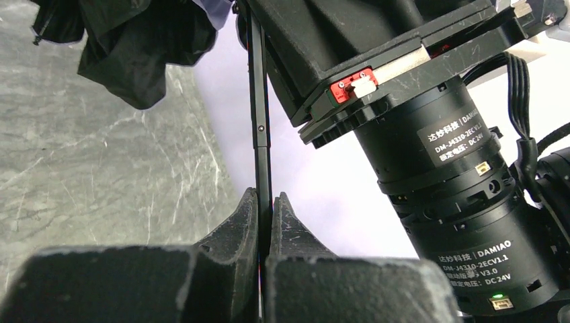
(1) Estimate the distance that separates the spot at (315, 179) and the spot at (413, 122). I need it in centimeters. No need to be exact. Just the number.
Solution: 48
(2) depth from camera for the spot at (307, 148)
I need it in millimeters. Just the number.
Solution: 609
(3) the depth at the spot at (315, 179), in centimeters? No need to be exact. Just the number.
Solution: 61
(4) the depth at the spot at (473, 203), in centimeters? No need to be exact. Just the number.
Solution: 13
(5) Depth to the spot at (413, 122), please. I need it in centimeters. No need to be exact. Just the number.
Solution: 13
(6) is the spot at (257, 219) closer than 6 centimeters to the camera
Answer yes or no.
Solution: No.
